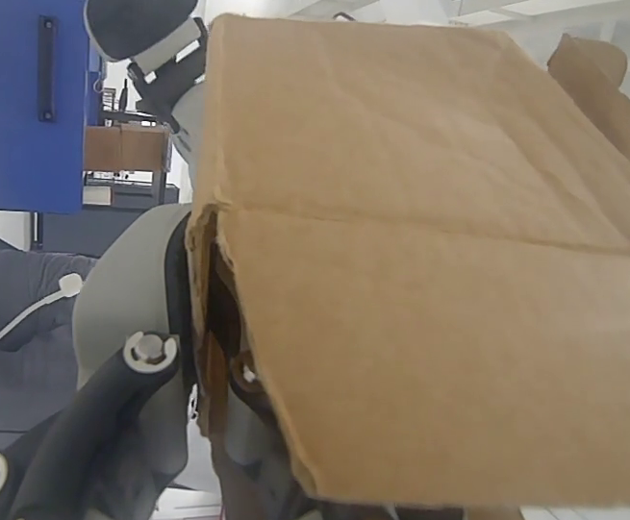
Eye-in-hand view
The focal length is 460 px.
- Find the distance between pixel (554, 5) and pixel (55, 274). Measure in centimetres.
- 723.4 cm
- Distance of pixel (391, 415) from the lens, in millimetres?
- 74 mm
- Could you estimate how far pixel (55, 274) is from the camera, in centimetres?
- 82.1 cm
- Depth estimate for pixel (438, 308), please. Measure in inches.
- 3.4 in
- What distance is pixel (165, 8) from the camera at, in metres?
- 0.210 m
